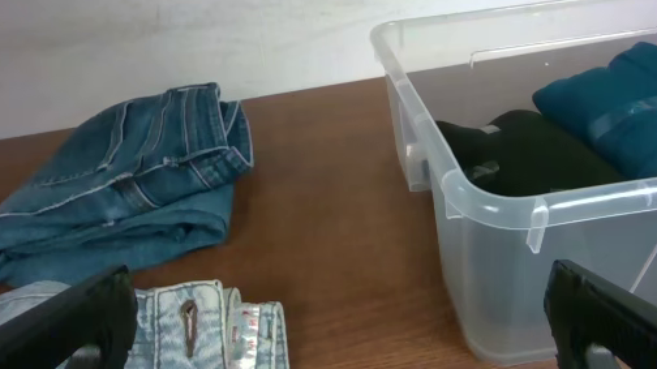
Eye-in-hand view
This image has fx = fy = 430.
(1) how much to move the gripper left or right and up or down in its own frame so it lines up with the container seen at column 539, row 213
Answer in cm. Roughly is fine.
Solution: Right by 8 cm and down by 3 cm
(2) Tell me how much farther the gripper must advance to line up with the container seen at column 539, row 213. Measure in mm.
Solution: ~64 mm
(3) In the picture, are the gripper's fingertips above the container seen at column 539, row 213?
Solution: No
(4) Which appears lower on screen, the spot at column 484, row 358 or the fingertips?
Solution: The spot at column 484, row 358
